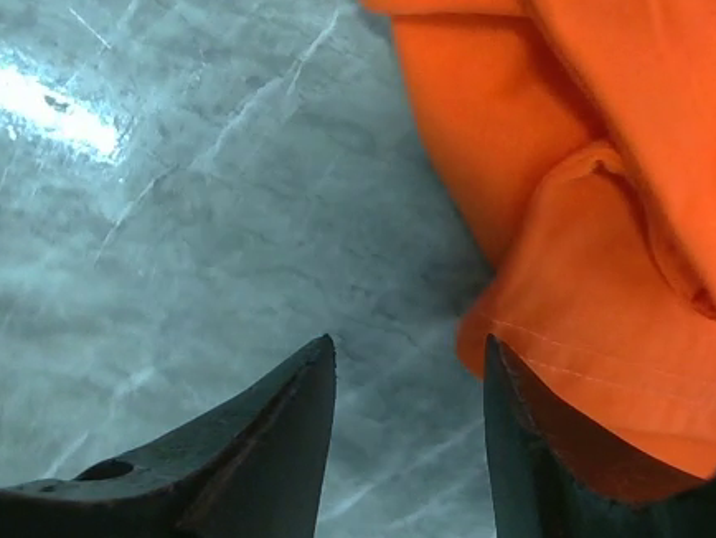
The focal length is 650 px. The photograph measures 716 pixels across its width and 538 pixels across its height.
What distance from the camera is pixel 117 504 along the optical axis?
2.24 inches

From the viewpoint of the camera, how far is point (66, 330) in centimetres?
15.5

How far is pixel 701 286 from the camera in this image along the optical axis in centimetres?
15.7

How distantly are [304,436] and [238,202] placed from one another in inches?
2.27

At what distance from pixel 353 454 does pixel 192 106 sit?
97 mm

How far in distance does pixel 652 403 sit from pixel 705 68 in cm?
9.2

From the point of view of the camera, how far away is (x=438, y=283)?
0.528ft

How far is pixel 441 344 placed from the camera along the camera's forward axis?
6.57 inches

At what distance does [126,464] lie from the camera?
0.083 metres

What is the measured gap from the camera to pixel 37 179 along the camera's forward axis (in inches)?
5.65

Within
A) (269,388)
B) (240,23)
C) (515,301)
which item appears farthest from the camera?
(515,301)

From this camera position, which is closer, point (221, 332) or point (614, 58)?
point (614, 58)

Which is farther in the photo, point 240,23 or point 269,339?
point 269,339

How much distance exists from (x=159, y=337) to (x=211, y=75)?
62mm

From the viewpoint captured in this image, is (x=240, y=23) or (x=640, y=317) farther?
(x=640, y=317)

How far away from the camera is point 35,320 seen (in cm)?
15.4

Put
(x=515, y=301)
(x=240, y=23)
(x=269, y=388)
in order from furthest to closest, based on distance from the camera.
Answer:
1. (x=515, y=301)
2. (x=240, y=23)
3. (x=269, y=388)

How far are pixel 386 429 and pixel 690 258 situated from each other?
89 mm

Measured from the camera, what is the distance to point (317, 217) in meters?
0.152

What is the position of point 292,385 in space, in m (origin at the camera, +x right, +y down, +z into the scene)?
(-0.011, 0.020, 0.115)

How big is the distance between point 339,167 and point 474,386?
0.069 metres

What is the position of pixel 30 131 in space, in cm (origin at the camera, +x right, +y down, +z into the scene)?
(-6.7, -2.8, 14.0)

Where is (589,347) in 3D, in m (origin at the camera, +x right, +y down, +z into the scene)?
(0.062, 0.021, 0.167)
